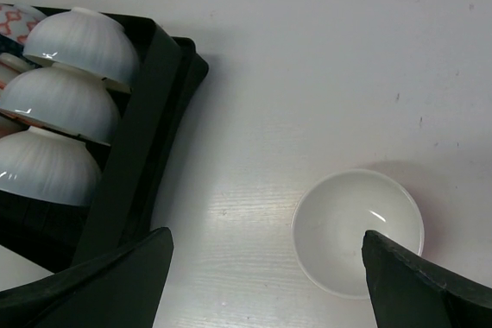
- How far laterally do the gripper fingers have to travel to be aligned with the fluted white bowl at pixel <41, 164>? A rough figure will do. Spell it out.
- Left by nine inches.
- My fingers vs the top white bowl at pixel <83, 39>: how far apart, left to right? A rough figure will do. Spell it out.
- Left by seven inches.
- How far must I push the gripper forward so the fingertips line up with the fluted white bowl at pixel <41, 164>? A rough figure will do. Spell it out.
- Six inches.
- how far do the fingers have to go forward to get to the top white bowl at pixel <83, 39>
A rough figure will do. Spell it out.
- Ten inches.
